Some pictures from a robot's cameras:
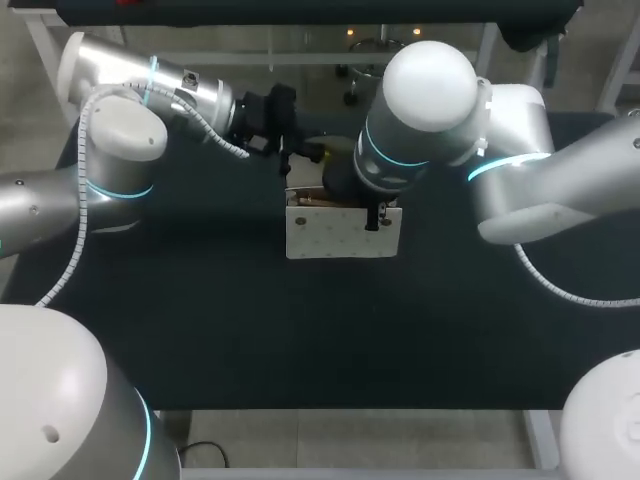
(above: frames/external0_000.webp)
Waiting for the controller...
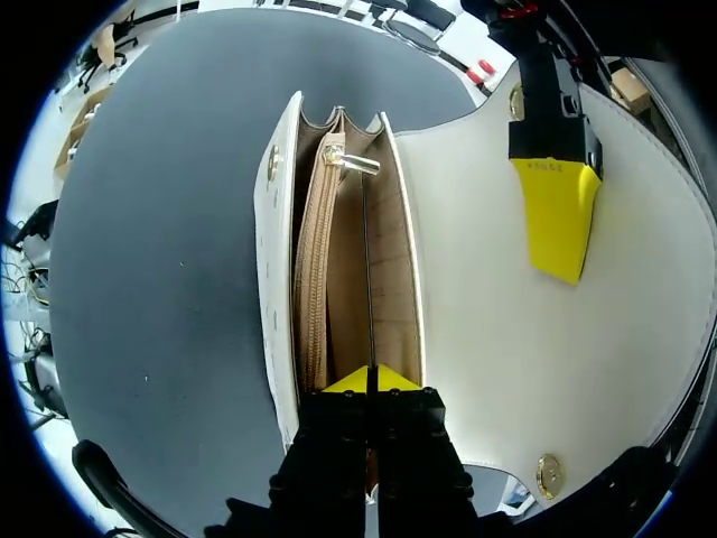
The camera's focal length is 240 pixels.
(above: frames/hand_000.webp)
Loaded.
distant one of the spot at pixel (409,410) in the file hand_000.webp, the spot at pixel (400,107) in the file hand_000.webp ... spot at pixel (400,107) in the file hand_000.webp
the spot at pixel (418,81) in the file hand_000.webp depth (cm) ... 32.3
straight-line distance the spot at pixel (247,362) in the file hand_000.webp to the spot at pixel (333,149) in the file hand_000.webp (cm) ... 16.3
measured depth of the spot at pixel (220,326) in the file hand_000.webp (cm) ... 15.3
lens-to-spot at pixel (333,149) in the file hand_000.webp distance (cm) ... 8.9
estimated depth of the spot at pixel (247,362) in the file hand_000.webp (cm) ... 16.0
